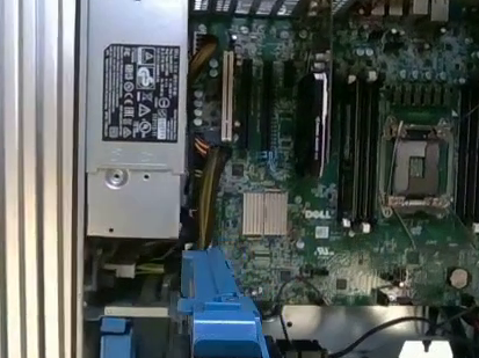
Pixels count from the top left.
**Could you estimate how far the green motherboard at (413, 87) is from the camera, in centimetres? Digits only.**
45.8

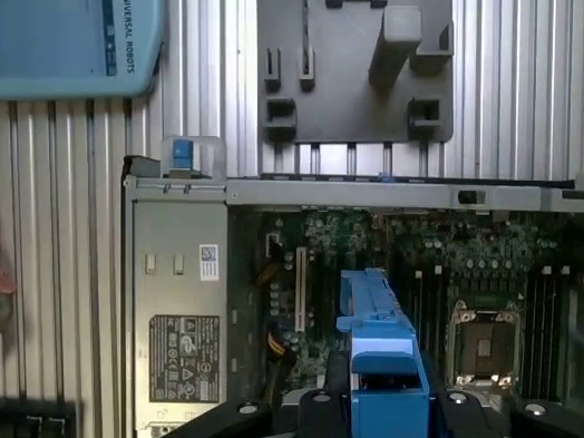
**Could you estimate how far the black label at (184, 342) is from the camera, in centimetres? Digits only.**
31.3

